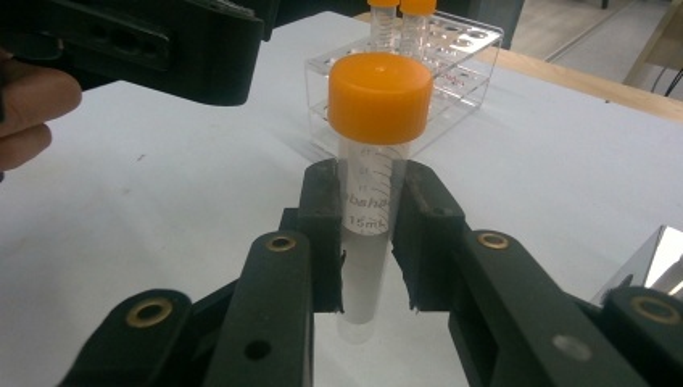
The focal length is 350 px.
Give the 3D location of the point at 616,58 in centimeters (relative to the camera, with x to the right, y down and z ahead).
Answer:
(158.8, -77.5, 200.5)

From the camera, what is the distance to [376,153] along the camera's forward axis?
2.78 inches

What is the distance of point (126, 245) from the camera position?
0.225 meters

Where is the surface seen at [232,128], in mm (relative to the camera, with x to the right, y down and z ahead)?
(-99, -60, 321)

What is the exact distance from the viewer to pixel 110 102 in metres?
0.353

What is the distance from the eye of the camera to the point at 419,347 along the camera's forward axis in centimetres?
17.9

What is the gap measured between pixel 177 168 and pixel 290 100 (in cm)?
13.2

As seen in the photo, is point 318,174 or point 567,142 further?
point 567,142

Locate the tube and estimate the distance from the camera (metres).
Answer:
[366,202], 0.082 metres

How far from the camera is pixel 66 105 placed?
142 mm

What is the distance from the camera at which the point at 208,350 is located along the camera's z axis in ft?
0.203

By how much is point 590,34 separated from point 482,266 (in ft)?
9.578

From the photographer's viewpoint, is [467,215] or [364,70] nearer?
[364,70]

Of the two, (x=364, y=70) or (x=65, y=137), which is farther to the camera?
(x=65, y=137)

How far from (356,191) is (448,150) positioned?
0.233m

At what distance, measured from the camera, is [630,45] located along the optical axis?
212.7cm

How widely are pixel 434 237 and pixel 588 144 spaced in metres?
0.299

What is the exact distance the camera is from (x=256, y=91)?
1.213 feet
